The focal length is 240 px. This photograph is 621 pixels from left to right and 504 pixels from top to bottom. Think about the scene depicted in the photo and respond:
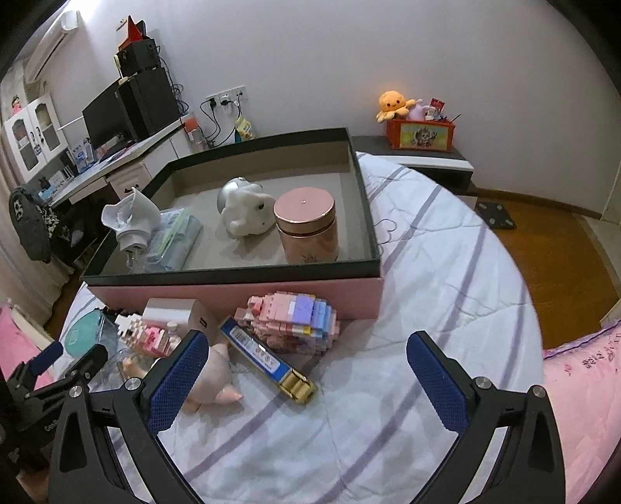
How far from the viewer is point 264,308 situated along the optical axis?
0.13 meters

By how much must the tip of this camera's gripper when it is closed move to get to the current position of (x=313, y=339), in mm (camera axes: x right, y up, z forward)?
(3, -4, -3)

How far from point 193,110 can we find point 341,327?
151.8 centimetres

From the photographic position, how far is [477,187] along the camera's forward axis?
1265 millimetres

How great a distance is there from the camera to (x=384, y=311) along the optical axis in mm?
163

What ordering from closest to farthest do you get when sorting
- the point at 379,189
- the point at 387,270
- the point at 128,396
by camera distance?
the point at 128,396 < the point at 387,270 < the point at 379,189

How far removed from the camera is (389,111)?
91.0cm

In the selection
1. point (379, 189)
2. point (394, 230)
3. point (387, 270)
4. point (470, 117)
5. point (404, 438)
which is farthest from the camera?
point (470, 117)

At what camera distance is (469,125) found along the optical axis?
0.98 m

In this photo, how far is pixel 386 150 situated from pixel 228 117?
35.08 inches

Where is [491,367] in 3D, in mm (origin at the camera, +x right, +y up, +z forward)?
(126, -69, 115)

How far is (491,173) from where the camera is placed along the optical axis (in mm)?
1164

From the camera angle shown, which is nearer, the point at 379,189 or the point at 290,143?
the point at 379,189

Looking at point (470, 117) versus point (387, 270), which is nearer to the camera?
point (387, 270)

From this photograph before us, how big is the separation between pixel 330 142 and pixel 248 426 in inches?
12.48

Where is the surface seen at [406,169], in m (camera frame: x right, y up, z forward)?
(0.137, 0.132, 0.289)

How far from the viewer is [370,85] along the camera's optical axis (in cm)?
94.5

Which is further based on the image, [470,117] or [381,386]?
[470,117]

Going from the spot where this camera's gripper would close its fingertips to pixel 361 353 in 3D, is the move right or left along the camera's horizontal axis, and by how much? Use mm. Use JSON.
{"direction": "right", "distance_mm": 36}

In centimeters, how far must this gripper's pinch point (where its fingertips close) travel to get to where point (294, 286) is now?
2.7

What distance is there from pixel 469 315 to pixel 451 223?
0.10m

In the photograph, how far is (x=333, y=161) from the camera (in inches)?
11.88

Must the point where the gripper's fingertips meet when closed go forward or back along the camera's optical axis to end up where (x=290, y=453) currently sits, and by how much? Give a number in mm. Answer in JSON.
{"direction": "back", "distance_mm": 19}

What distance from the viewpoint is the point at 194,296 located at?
156 mm

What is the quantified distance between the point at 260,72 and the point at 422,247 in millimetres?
1290

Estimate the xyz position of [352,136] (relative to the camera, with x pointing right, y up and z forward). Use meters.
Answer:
(0.260, 0.715, 1.173)

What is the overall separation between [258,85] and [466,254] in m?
1.32
